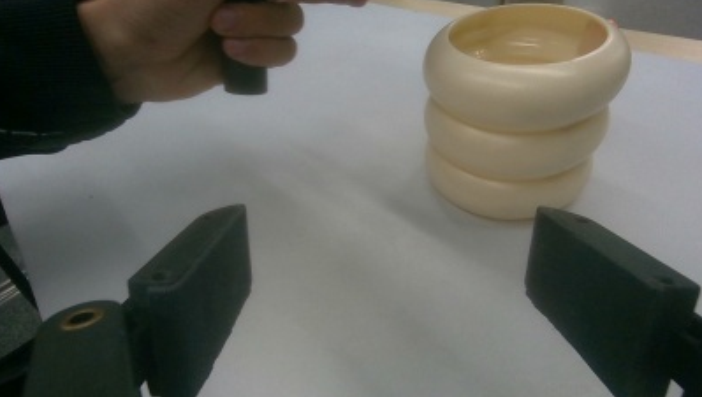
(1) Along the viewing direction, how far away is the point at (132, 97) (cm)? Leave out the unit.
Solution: 21.5
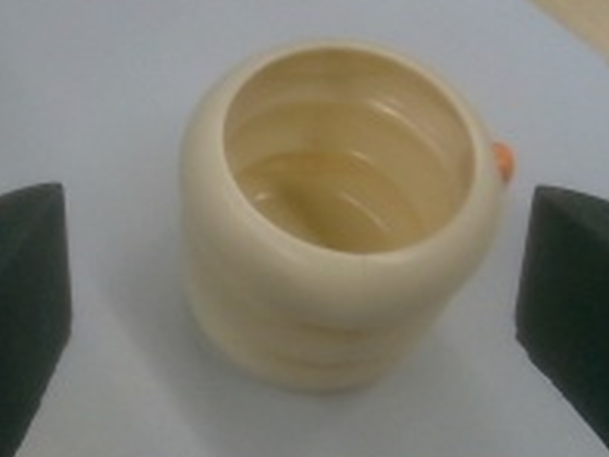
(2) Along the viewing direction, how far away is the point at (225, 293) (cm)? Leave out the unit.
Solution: 22.6
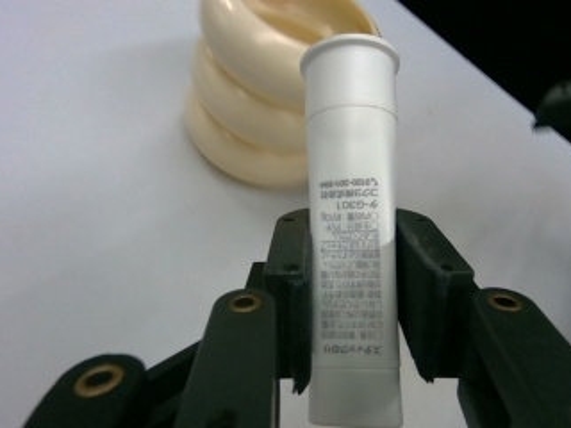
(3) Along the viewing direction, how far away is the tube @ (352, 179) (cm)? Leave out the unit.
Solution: 9.2
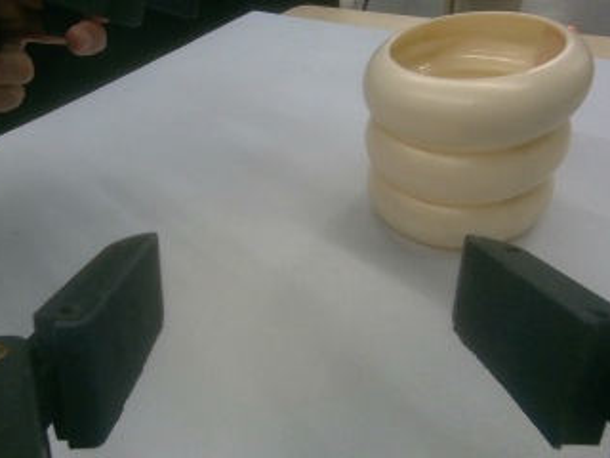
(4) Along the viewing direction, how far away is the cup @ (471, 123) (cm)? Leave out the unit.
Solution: 18.3
